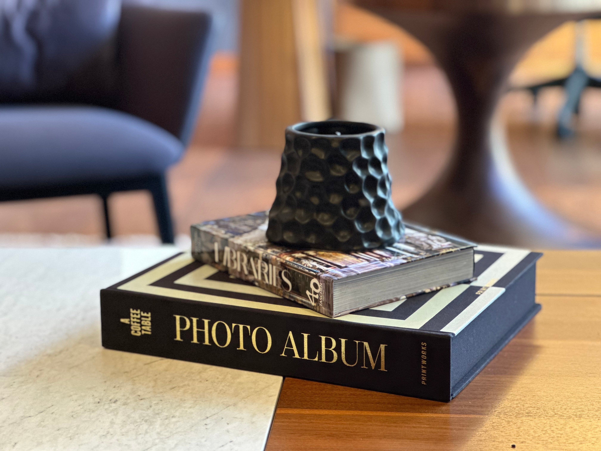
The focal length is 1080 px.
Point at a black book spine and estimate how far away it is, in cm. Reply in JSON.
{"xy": [278, 343], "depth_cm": 89.8}
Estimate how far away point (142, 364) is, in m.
0.94
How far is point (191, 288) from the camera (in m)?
0.95
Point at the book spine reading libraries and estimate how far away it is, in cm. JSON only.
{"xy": [268, 272], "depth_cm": 92.9}
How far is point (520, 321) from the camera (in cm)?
99.8
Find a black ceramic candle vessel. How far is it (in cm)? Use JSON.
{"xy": [334, 189], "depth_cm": 92.7}
